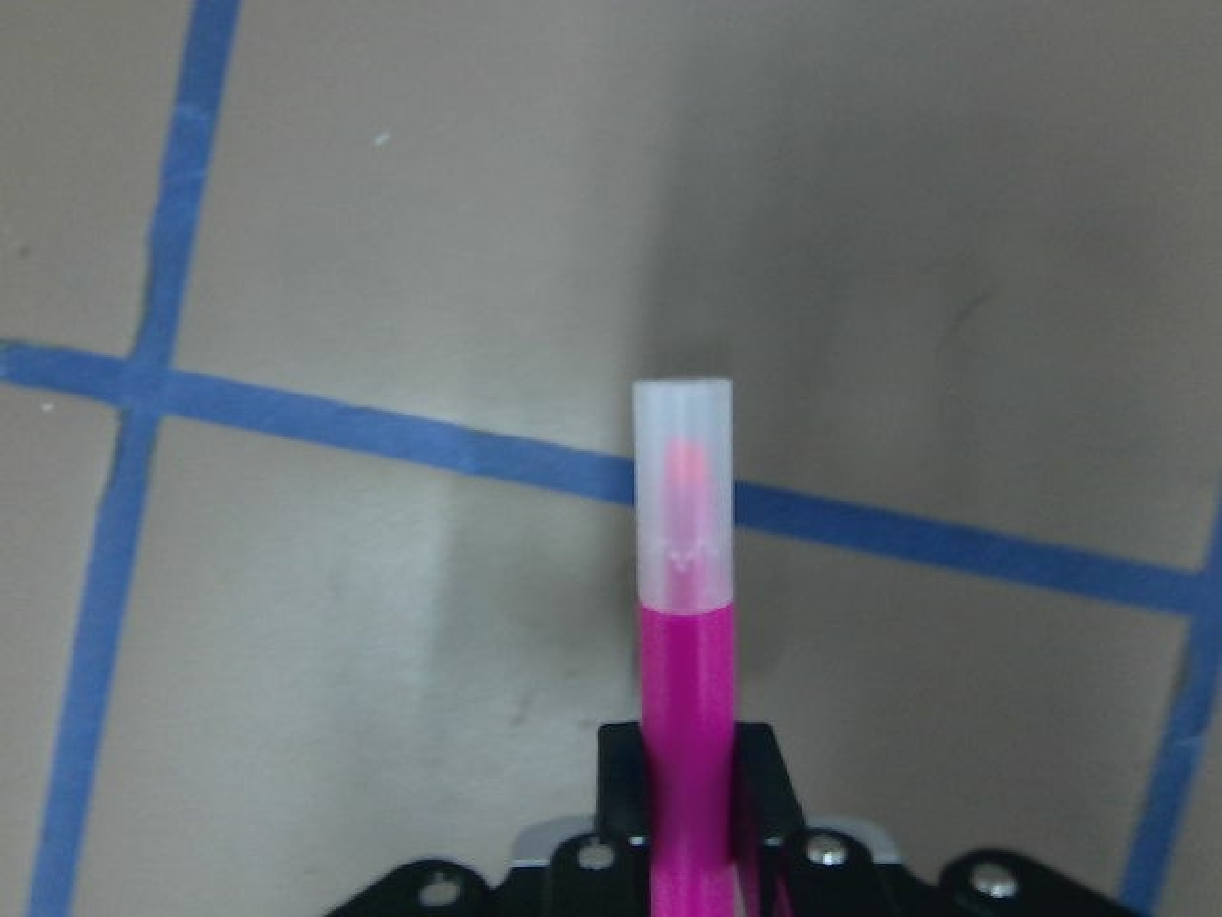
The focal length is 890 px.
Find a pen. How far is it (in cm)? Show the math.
Pixel: (680, 415)
Edges: (643, 649), (733, 647)
Apparent span = √((733 - 643)² + (649 - 647)²) = 90 px
Real span ≈ 1.4 cm
Depth = focal length · real span / apparent span = 890 · 1.4 / 90 = 13.8 cm
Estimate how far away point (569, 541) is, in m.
0.198
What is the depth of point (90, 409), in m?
0.194
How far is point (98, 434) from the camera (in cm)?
19.4
